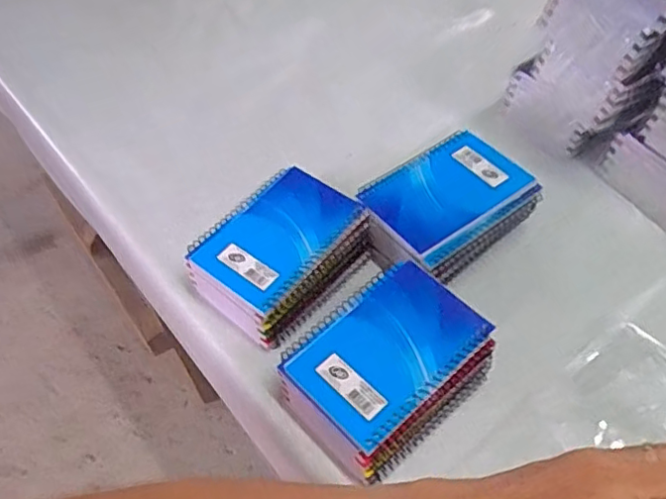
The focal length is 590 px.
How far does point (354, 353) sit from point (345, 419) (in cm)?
4.6

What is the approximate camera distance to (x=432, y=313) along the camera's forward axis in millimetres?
425

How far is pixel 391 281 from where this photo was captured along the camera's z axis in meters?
0.443

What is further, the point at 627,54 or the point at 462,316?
the point at 627,54

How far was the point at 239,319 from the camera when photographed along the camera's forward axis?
454mm

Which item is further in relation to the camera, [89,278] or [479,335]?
[89,278]

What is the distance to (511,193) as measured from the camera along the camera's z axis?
49.5 cm

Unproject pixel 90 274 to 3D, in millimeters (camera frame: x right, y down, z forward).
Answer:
(-552, 58, 1290)

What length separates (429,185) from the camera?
0.501 metres

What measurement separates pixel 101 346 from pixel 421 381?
3.450ft

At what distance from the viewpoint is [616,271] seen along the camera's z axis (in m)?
0.514

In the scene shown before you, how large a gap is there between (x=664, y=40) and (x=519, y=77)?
0.142m

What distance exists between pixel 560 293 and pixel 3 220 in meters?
1.348

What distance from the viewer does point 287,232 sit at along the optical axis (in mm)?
471

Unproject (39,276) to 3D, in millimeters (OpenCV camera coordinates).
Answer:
(-709, 66, 1354)

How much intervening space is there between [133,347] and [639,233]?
1.023 meters

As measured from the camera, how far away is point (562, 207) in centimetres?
55.8

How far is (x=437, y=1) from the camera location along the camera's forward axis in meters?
0.728

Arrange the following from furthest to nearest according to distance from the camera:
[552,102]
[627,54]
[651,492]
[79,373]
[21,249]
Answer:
[21,249], [79,373], [552,102], [627,54], [651,492]

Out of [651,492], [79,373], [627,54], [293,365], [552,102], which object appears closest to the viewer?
[651,492]

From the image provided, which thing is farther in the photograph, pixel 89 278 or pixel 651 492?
pixel 89 278

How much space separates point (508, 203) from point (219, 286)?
0.243 meters

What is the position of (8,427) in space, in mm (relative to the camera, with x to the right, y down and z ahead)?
(-674, 370, 1157)
